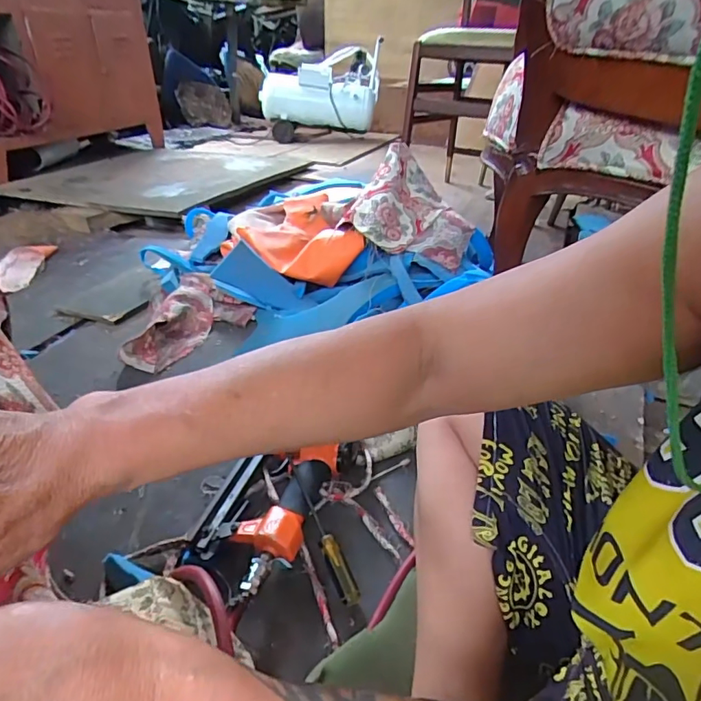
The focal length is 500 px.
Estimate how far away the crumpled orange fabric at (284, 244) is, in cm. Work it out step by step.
Opposite edges: (220, 246), (364, 245)
Physical span parallel to the image plane ≈ 31.2 cm
Span in the image = √((364 − 220)² + (246 − 245)²) = 144 px
Depth = focal length × physical span ÷ span in the image = 500 × 31.2 ÷ 144 = 108.3 cm
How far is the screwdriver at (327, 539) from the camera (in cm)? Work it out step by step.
Opposite edges: (298, 463), (354, 605)
Physical span parallel to the image plane ≈ 18.1 cm
Span in the image = √((354 − 298)² + (605 − 463)²) = 153 px
Depth = focal length × physical span ÷ span in the image = 500 × 18.1 ÷ 153 = 59.2 cm
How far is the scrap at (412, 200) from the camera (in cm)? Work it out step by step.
Opposite edges: (364, 186), (465, 251)
Physical span parallel to the image plane ≈ 23.8 cm
Span in the image = √((465 − 364)² + (251 − 186)²) = 120 px
Depth = focal length × physical span ÷ span in the image = 500 × 23.8 ÷ 120 = 99.2 cm
